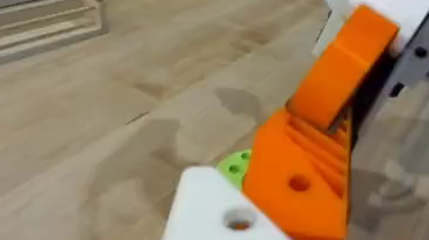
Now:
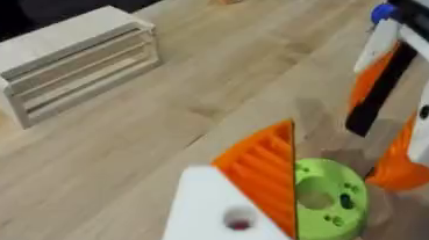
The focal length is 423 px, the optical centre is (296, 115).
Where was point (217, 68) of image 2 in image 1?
[167, 46]
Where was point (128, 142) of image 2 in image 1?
[61, 111]
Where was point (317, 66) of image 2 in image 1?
[272, 58]
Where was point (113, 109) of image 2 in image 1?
[45, 74]
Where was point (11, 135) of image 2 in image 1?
out of view
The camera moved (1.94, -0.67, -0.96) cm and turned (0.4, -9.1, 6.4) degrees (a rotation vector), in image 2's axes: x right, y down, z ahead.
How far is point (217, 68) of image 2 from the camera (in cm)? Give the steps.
In image 1: (167, 46)
Lens distortion: small
Corrected for the turn = (167, 46) rotated by (-0.4, 9.1, -6.4) degrees = (231, 62)
Parallax in x = 231 - 217 = 14 px
Pixels from centre = 231 - 296 = -65 px
Depth = (focal length * move right - pixels from centre * move ahead) / parallax = (423 * 1.94 - (-65) * (-0.96)) / 14 = (820.62 - 62.4) / 14 = 758.22 / 14 = 54.2 cm
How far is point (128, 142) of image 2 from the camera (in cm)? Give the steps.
In image 1: (61, 111)
Lens distortion: small
Corrected for the turn = (61, 111) rotated by (-0.4, 9.1, -6.4) degrees = (143, 135)
Parallax in x = 143 - 128 = 15 px
Pixels from centre = 143 - 296 = -153 px
Depth = (focal length * move right - pixels from centre * move ahead) / parallax = (423 * 1.94 - (-153) * (-0.96)) / 15 = (820.62 - 146.88) / 15 = 673.74 / 15 = 44.9 cm
